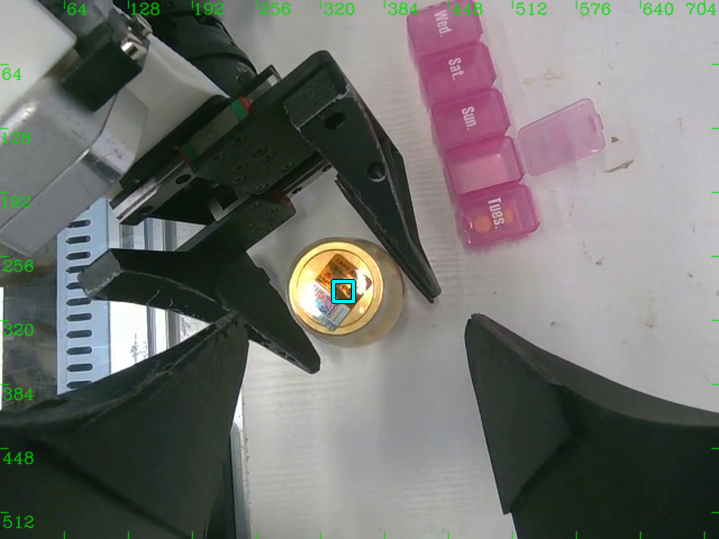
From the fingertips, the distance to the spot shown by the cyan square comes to 2.0 centimetres.
